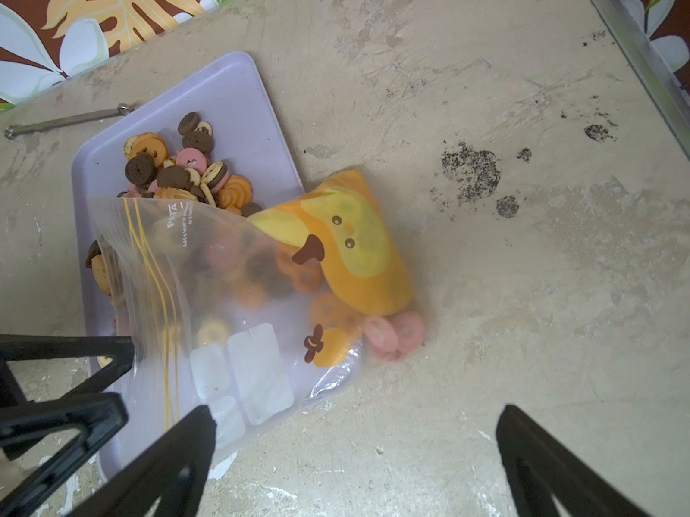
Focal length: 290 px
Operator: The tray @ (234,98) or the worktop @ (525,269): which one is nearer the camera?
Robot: worktop
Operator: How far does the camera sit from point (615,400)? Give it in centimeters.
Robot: 20.0
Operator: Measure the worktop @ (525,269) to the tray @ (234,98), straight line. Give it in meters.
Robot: 0.355
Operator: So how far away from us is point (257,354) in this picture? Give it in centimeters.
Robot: 18.6
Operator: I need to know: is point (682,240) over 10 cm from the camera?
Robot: Yes
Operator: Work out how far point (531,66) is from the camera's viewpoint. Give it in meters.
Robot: 0.269
